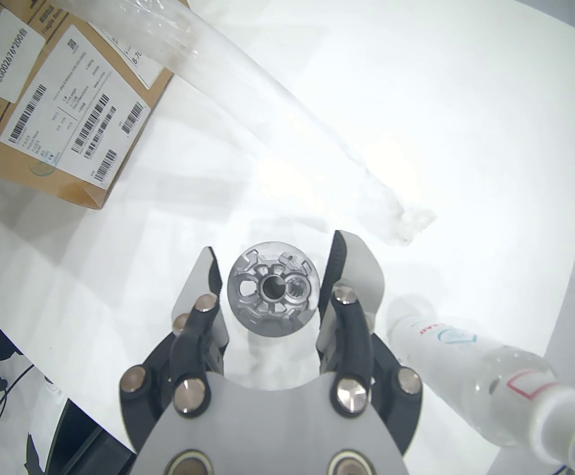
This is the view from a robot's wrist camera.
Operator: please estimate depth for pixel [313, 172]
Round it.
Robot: 8 inches
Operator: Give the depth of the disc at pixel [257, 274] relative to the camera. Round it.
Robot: 4 inches
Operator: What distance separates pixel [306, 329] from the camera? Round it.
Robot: 7 inches
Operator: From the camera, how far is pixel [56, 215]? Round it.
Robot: 9 inches
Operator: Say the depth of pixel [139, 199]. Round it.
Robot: 9 inches
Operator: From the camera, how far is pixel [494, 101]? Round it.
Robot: 7 inches
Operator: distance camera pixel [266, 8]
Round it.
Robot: 9 inches
